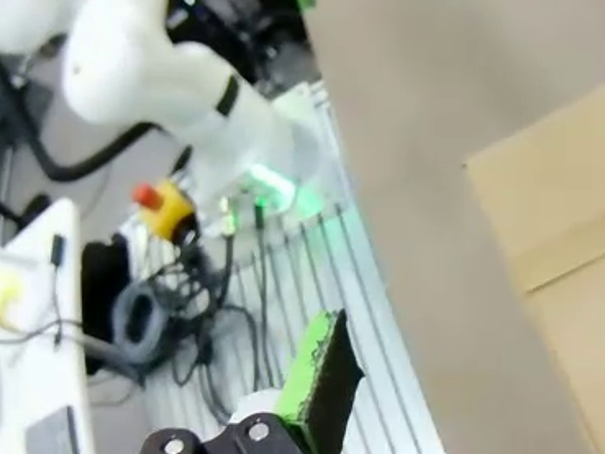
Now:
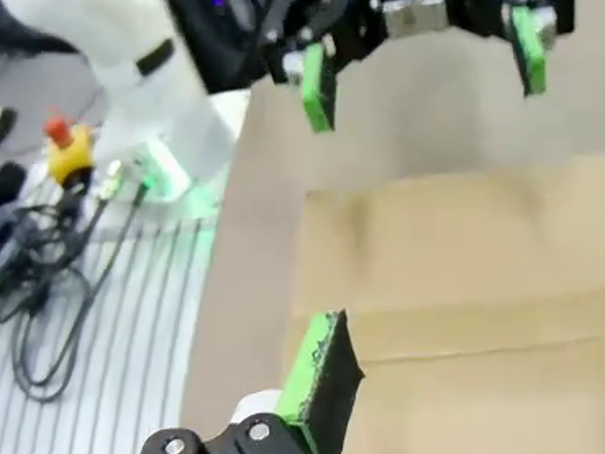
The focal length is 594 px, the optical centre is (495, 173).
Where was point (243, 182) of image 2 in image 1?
[361, 170]
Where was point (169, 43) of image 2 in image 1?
[233, 78]
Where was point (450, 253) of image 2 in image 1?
[584, 169]
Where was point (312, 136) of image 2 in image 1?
[398, 108]
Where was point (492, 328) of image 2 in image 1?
out of view
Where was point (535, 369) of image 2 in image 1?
out of view
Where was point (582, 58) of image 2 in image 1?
out of view
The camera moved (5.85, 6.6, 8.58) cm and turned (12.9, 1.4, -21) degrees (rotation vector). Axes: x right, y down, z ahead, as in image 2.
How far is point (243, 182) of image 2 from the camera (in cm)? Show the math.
Same point in image 1: (361, 170)
Lens distortion: too large to triangulate
Depth by eye ≈ 48.6 cm
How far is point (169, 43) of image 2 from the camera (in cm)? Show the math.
Same point in image 1: (233, 78)
Lens distortion: too large to triangulate
Depth by eye ≈ 50.8 cm
